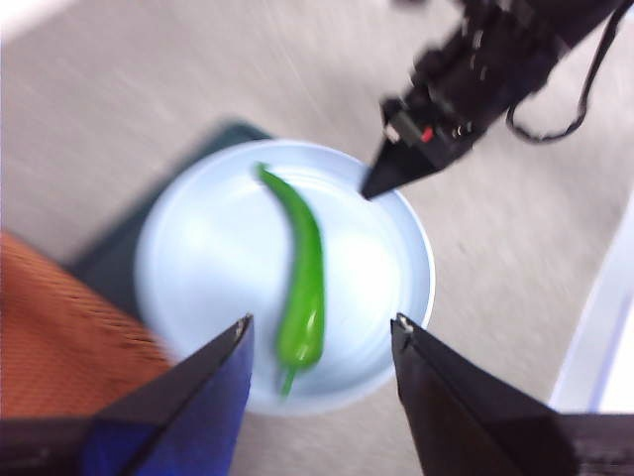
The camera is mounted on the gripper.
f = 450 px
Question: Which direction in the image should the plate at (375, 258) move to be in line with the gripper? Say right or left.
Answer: left

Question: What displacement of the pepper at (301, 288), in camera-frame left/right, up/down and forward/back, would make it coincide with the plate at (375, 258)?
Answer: 6.4cm to the right, 1.9cm up and 7.9cm forward

